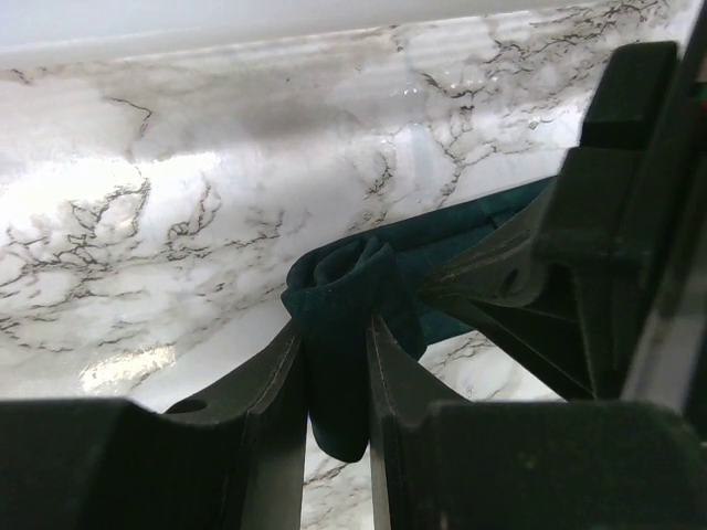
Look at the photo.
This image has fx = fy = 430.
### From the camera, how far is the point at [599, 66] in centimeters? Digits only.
21.6

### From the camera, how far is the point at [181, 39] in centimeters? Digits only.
16.8

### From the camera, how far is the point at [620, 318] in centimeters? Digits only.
7.0

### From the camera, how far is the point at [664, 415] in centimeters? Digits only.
3.4

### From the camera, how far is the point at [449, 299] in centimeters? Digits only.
15.9

